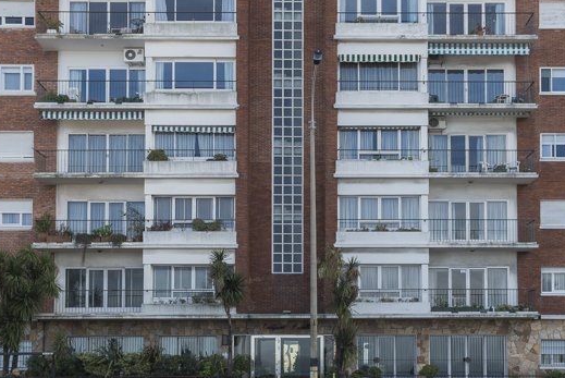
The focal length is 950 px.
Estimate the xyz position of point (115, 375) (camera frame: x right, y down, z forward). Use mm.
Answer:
(-6649, 7419, 39078)

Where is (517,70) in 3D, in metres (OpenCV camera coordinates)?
(11.14, -5.61, 44.60)

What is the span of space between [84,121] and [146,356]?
11843 millimetres

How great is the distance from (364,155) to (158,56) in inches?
414

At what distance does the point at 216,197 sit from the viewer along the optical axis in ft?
142

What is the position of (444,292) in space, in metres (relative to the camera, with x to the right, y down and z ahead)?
(7.41, 4.71, 43.74)

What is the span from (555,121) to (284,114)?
12.7 metres

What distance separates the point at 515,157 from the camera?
44202mm

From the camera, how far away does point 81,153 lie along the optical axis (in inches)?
1755

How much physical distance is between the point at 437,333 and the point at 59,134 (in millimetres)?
19602

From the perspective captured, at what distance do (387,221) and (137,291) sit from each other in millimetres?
11706

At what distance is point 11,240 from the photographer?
1744 inches

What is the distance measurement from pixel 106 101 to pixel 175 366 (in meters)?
13.1

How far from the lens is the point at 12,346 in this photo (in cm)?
3918

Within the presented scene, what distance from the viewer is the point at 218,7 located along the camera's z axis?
44101mm

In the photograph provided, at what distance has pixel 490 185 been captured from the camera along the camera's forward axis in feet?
146

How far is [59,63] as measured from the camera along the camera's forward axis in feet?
149

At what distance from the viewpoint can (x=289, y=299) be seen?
140 feet
